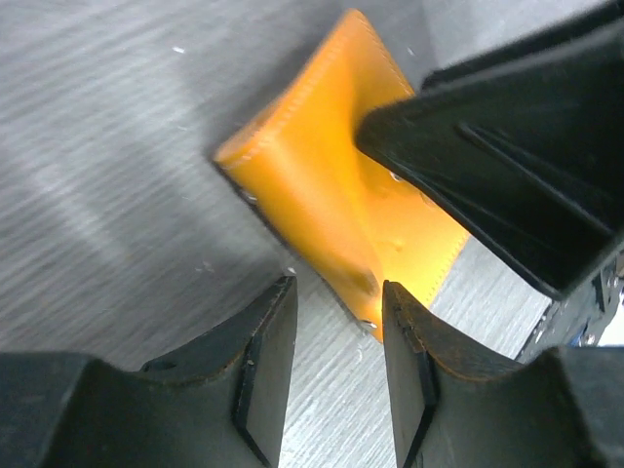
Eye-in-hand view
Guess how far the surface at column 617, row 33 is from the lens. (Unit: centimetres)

8.2 centimetres

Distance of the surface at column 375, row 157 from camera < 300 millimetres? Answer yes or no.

yes

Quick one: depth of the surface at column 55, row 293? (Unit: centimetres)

11.1 centimetres

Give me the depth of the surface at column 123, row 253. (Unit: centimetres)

11.9 centimetres

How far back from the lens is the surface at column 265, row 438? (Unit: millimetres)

93 millimetres

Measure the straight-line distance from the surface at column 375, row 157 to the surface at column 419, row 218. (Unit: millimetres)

40 millimetres

